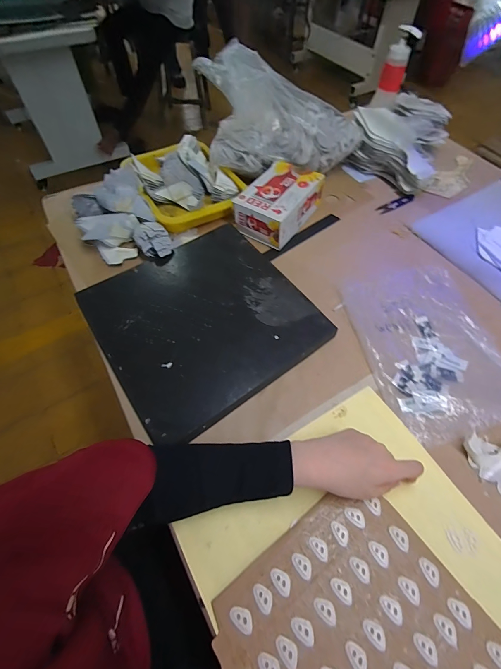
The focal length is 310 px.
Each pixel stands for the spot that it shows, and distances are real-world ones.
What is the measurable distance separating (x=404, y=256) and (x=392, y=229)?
0.08 metres

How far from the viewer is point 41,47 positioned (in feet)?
4.06

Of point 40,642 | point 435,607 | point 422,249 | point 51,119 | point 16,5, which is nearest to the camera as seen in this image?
point 40,642

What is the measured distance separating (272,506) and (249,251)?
0.40 meters

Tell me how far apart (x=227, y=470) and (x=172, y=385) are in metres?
0.14

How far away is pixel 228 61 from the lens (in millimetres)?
515

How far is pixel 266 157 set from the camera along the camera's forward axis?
618 mm

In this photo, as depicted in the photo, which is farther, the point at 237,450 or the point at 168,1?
the point at 168,1

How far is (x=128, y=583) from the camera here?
408mm

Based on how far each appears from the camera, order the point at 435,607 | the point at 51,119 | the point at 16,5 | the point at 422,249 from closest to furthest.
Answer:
the point at 435,607 → the point at 422,249 → the point at 16,5 → the point at 51,119

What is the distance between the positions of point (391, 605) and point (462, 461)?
0.19 meters

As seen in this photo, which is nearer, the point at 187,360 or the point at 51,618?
the point at 51,618

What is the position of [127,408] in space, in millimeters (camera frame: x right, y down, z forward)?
(-163, 99, 414)

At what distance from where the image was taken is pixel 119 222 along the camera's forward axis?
0.55 meters

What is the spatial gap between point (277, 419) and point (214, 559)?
17.3cm

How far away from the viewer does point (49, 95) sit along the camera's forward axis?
1.36 m

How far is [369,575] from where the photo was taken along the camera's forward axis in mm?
333

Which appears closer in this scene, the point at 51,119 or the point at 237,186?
the point at 237,186

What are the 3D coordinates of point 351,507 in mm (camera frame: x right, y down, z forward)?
(120, 204, 368)

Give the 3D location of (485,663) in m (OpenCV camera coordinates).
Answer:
(0.226, 0.315, 0.299)

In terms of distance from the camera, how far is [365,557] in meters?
0.34

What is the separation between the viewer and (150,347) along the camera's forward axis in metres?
0.45

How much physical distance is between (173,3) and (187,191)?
1689mm
